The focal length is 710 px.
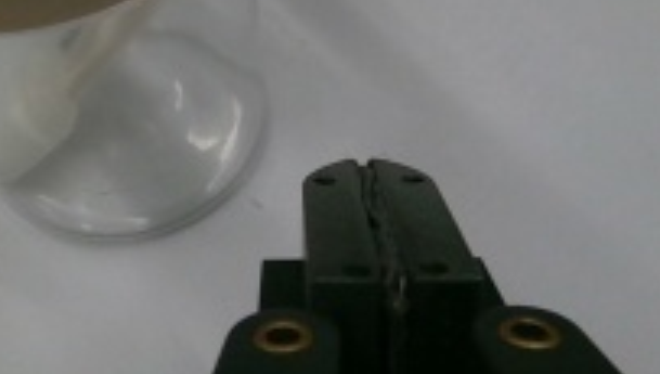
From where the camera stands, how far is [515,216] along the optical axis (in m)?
0.182

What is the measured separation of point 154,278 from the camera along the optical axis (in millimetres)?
171

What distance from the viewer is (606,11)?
220 mm

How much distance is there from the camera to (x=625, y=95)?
0.203 meters

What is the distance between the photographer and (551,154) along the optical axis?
192 mm

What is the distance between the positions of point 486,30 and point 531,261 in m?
0.077

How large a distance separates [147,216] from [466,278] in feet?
0.384

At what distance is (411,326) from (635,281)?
116mm

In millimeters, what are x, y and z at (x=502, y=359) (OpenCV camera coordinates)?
(16, 16, 67)

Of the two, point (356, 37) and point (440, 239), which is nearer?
point (440, 239)

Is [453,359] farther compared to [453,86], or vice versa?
[453,86]

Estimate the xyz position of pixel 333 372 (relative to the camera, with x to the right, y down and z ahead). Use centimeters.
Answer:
(0.0, 1.7, 6.6)

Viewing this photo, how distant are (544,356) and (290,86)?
147mm

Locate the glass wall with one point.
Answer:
[105,89]

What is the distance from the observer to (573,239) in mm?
178

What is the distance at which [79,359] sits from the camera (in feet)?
0.525

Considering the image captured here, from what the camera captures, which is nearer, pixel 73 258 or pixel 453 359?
pixel 453 359

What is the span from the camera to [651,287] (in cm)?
17.2
